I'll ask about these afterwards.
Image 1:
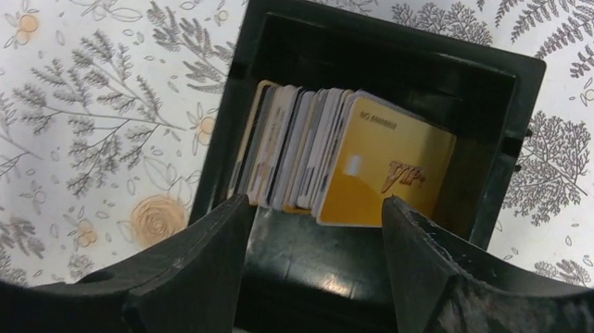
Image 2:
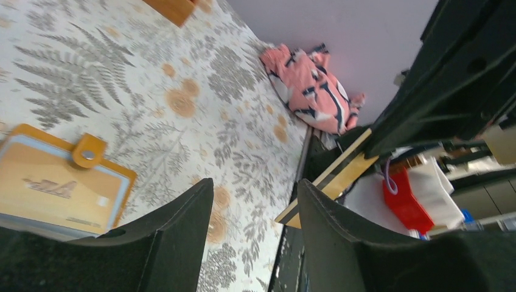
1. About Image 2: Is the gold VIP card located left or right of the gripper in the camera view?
left
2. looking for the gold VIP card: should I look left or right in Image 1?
right
